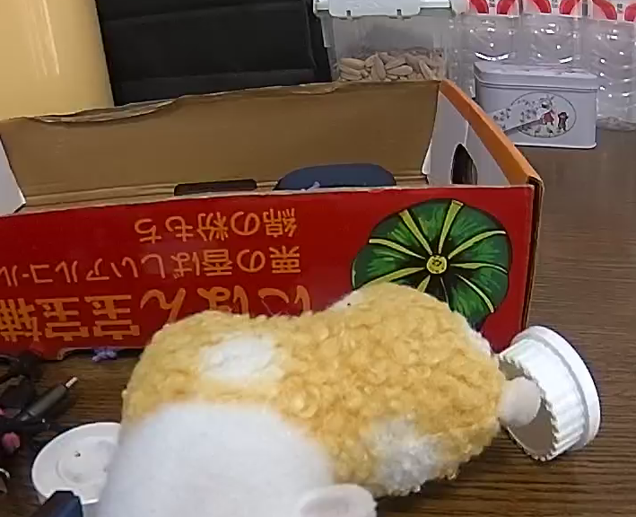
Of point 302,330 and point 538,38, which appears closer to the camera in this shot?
point 302,330

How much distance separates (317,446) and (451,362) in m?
0.04

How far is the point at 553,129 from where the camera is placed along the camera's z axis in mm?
540

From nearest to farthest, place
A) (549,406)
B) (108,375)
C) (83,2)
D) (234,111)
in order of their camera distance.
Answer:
(549,406) → (108,375) → (234,111) → (83,2)

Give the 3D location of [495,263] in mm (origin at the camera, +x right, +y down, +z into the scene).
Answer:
(65, 1, 240)

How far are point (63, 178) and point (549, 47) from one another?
1.472 ft

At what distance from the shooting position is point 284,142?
0.45 m

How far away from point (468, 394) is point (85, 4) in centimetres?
48.6

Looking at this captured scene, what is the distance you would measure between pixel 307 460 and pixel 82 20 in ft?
1.60

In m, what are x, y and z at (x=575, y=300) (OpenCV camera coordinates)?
(0.123, 0.016, 0.301)

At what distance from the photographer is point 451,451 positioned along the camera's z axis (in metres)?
0.15

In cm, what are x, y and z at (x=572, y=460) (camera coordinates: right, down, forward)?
(8.6, 6.3, 20.3)

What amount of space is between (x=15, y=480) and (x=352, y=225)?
0.15 metres

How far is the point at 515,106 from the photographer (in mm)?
536

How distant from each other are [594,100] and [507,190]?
36.4 cm

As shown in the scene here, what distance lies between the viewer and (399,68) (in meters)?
0.54

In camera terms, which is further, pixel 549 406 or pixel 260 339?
pixel 549 406

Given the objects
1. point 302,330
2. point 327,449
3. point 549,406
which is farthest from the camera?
point 549,406

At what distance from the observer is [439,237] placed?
23.6 cm

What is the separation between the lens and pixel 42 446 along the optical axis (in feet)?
0.71

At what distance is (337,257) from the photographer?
0.24 metres

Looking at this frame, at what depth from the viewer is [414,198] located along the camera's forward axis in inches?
9.06

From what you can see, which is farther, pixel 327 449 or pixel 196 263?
pixel 196 263
